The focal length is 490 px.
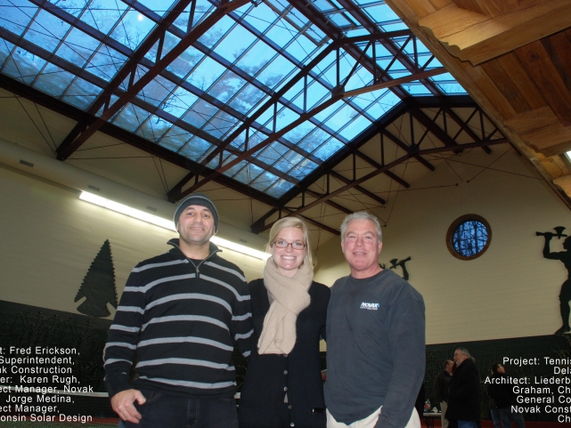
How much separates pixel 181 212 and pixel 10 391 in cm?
1136

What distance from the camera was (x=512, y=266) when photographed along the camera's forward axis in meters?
14.2

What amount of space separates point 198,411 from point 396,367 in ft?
2.72

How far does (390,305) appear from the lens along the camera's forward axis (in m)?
2.11

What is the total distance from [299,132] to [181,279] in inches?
516

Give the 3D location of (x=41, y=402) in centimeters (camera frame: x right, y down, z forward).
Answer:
(-560, 434, 1140)

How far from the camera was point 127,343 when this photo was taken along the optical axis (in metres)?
2.15

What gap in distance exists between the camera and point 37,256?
13013 millimetres

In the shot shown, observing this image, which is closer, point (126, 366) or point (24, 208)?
point (126, 366)

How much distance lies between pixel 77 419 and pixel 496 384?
27.3 feet

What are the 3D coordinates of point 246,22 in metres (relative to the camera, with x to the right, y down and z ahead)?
(-0.91, -4.47, 11.49)

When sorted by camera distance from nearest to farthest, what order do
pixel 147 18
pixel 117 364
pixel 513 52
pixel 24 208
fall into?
pixel 117 364 → pixel 513 52 → pixel 147 18 → pixel 24 208

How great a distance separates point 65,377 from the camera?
41.6ft

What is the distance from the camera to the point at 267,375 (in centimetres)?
223

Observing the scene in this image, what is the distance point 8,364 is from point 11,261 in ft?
8.23

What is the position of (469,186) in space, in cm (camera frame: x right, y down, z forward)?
(610, -92, 1626)

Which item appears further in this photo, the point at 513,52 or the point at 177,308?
the point at 513,52

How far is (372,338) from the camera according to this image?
6.92 feet

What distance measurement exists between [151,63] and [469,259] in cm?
1085

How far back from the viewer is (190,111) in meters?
13.6

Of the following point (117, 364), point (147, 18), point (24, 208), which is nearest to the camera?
point (117, 364)

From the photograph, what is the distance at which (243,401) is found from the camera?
2215mm

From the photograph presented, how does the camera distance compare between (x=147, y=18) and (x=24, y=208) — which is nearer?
(x=147, y=18)
